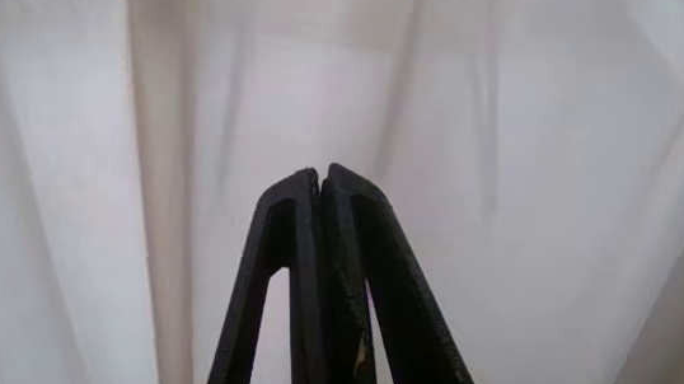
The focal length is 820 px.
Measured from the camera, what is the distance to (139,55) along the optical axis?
569 millimetres

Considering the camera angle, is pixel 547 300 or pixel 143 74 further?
pixel 547 300

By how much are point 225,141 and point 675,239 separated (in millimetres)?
522

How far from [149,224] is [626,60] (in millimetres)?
437

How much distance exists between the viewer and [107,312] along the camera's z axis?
84.8 cm

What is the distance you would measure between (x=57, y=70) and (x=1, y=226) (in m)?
0.183

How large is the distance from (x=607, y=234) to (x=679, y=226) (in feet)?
0.252

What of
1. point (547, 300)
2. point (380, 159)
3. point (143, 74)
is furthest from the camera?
point (547, 300)

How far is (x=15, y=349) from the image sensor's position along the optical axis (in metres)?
0.838

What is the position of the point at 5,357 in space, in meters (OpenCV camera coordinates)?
(-0.365, 0.180, 0.836)

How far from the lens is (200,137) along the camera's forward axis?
66.5 centimetres

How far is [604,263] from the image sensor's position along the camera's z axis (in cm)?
93.6

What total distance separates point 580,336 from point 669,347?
0.105 meters

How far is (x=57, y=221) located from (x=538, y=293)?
1.787ft

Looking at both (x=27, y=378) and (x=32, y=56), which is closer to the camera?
(x=32, y=56)

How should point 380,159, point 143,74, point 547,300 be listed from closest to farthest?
point 143,74, point 380,159, point 547,300

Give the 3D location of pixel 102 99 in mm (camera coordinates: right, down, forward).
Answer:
(-198, -75, 652)

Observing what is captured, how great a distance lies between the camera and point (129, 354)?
892mm

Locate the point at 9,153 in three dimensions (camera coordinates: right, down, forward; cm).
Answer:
(-29.2, -3.4, 68.4)

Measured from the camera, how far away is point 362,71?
680 millimetres

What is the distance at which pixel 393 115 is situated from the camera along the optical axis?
2.371 ft

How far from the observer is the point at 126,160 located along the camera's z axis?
0.686 m
